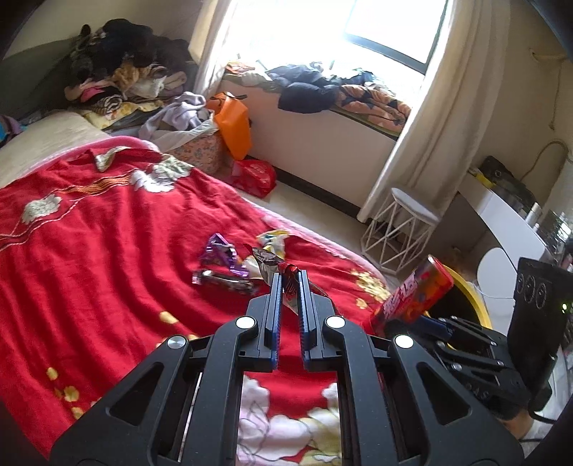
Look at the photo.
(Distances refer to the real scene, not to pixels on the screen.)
Q1. Length of the straight line joining the point at (162, 117) and the point at (107, 302)?
A1. ~1.310 meters

Q2. Along the viewing direction, how far away is the point at (366, 152)?
A2. ~1.324 meters

Q3. Estimate how far from the lens the point at (187, 67) is.
A3. ~1.242 meters

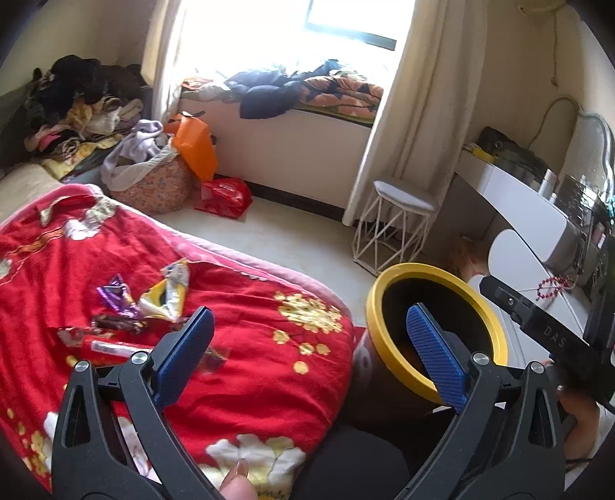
Q4. Length of the straight line joining the point at (209, 85) and the point at (359, 226)?
A4. ~1.372 meters

Q5. Along the viewing direction, how far away is the point at (359, 226)?
A5. ~1.195 meters

Q6. Estimate how far from the lens the point at (209, 85) is.
A6. ~1.256 meters

